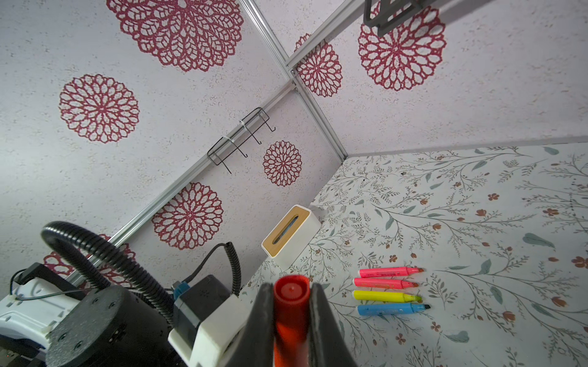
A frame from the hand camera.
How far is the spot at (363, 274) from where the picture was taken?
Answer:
The z-distance from the camera to the spot at (363, 274) is 429 mm.
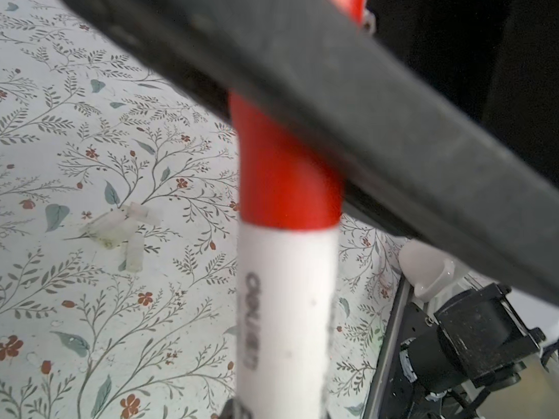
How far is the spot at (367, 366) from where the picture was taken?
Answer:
The z-distance from the camera to the spot at (367, 366) is 409 mm.
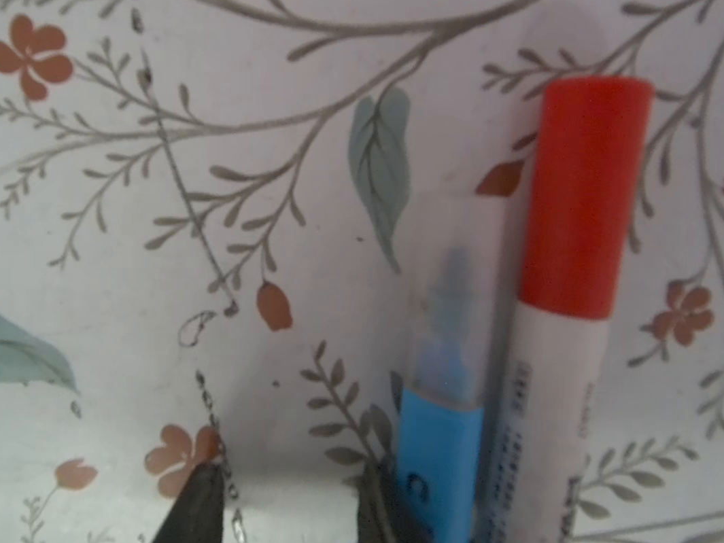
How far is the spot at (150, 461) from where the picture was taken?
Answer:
The z-distance from the camera to the spot at (150, 461) is 94 mm.
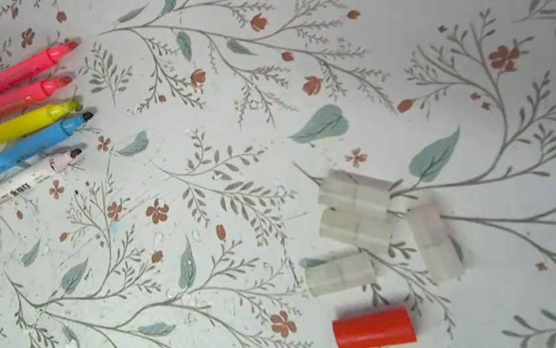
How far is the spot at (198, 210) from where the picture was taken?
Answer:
The z-distance from the camera to the spot at (198, 210) is 300 mm.
